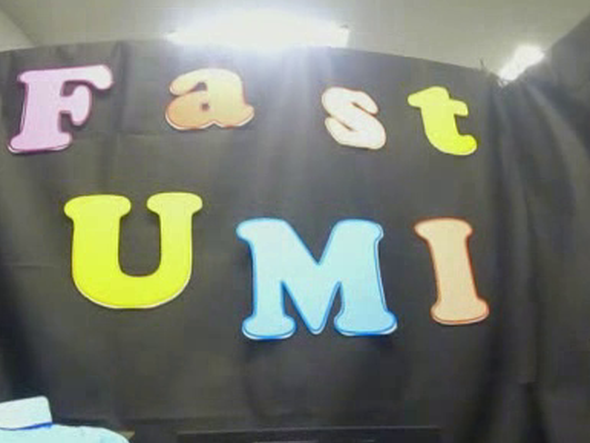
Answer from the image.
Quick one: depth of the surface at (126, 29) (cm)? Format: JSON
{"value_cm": 245.1}
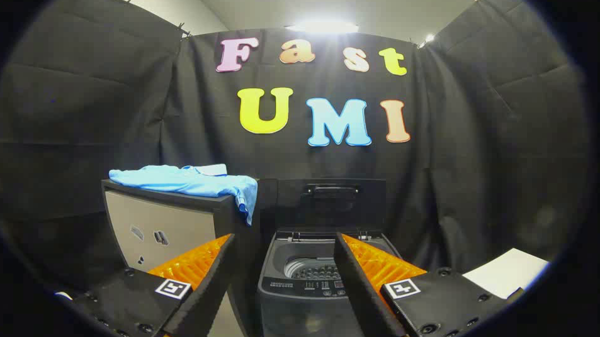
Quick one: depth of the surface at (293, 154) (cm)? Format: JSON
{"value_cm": 110.3}
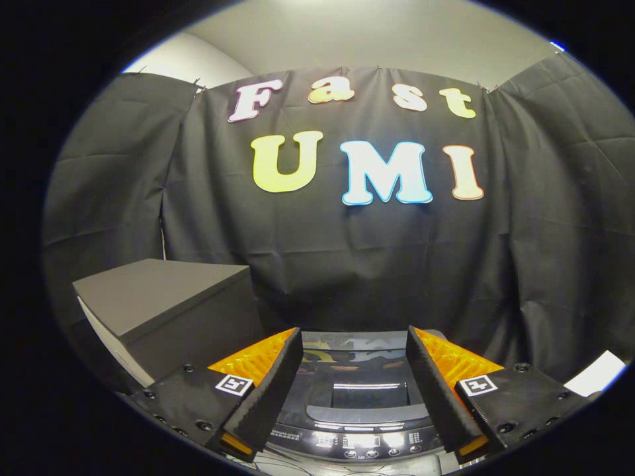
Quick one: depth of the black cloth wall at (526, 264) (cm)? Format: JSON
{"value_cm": 55.2}
